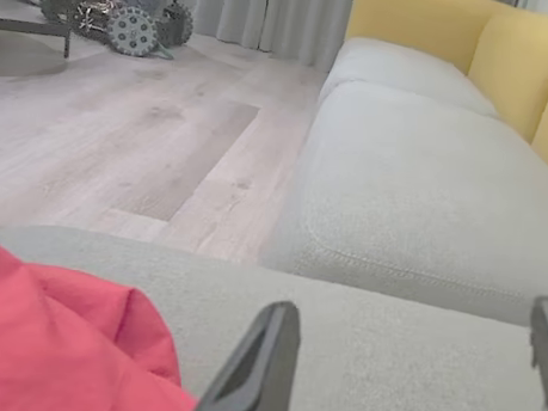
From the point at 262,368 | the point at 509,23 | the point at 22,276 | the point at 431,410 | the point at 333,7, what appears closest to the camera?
the point at 262,368

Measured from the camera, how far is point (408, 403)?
1.185 ft

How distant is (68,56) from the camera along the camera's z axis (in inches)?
99.58

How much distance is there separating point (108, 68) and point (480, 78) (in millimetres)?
1485

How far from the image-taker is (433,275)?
659mm

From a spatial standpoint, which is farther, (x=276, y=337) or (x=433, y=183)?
(x=433, y=183)

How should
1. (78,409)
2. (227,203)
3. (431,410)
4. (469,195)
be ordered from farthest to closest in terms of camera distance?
(227,203)
(469,195)
(431,410)
(78,409)

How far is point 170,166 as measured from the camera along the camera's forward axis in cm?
169.5

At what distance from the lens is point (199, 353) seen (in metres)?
0.384

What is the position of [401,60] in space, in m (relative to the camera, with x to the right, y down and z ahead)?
(0.480, -0.546, 2.207)

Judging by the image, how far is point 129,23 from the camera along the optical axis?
109.51 inches

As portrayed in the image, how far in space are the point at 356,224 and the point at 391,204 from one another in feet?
0.255

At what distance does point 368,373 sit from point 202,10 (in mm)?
3571

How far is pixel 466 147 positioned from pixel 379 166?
0.315 m

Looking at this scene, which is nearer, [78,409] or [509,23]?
[78,409]

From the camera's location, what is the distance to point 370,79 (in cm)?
168.4

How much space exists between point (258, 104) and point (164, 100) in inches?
16.39

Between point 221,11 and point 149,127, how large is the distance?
192.7 centimetres

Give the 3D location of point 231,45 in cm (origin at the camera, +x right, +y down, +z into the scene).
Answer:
(-22.2, -90.7, 359.6)

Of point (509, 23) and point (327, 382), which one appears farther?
point (509, 23)

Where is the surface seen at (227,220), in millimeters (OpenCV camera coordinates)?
(-104, 38, 1464)

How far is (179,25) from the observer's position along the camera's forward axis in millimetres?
3128

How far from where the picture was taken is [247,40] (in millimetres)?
3717
